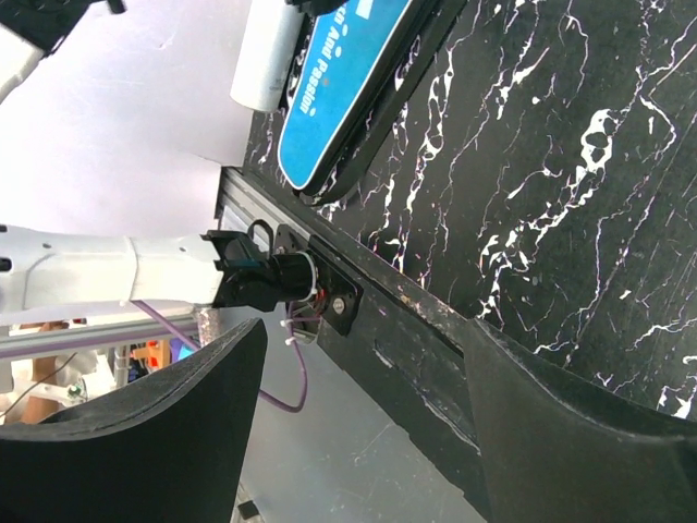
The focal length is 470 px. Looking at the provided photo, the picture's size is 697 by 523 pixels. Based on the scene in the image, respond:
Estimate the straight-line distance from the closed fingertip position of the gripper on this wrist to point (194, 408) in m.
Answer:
0.069

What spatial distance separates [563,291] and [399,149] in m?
0.225

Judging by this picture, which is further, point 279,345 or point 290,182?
point 279,345

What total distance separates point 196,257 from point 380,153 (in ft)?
0.737

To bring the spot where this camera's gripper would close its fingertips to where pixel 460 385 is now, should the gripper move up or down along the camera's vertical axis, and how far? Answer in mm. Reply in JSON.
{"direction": "down", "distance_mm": 97}

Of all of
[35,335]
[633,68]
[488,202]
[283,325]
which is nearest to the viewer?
[633,68]

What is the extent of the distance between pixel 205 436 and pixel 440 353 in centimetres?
39.1

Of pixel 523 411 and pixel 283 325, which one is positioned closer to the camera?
pixel 523 411

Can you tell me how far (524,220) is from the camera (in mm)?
378

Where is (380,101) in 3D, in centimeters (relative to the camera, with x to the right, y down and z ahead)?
(3.5, -17.2, 50.9)

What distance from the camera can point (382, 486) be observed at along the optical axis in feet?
1.759

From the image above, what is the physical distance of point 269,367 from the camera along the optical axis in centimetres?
74.3

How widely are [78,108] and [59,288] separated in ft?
1.167

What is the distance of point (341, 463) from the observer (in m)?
0.600

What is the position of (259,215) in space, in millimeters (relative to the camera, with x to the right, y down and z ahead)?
(-139, -73, 750)

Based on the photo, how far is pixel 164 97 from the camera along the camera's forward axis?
723 millimetres

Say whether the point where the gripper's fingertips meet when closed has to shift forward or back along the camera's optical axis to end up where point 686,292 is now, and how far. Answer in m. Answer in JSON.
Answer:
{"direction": "forward", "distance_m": 0.139}

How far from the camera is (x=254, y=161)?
75.6cm

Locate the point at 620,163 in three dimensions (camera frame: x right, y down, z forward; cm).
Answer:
(18.9, -6.8, 31.7)

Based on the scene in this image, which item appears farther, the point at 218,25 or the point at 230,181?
the point at 230,181

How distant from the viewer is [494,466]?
4.36 inches

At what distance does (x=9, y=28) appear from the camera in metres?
0.283

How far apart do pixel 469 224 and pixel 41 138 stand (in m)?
0.594

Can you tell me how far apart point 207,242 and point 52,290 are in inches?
6.07

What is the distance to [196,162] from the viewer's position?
0.797 m

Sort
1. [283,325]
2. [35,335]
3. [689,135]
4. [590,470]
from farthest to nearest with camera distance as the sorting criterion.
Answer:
[35,335] > [283,325] > [689,135] > [590,470]

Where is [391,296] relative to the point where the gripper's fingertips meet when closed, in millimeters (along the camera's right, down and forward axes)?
(42, 17, 365)
